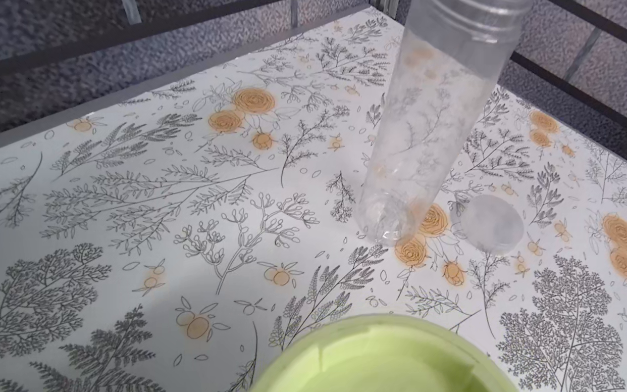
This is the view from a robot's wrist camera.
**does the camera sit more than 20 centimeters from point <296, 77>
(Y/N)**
Y

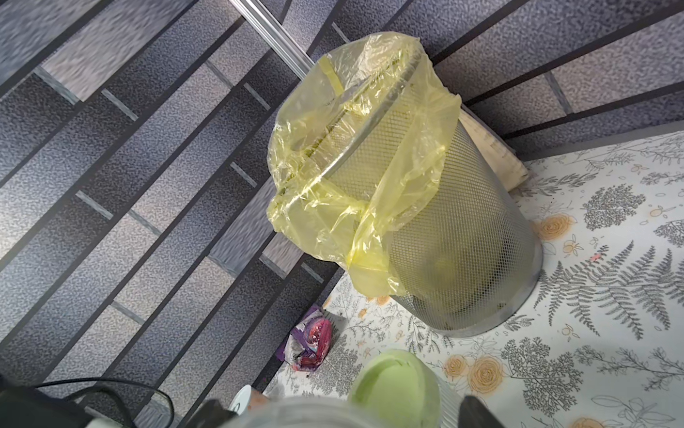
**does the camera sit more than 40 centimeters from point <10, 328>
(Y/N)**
Y

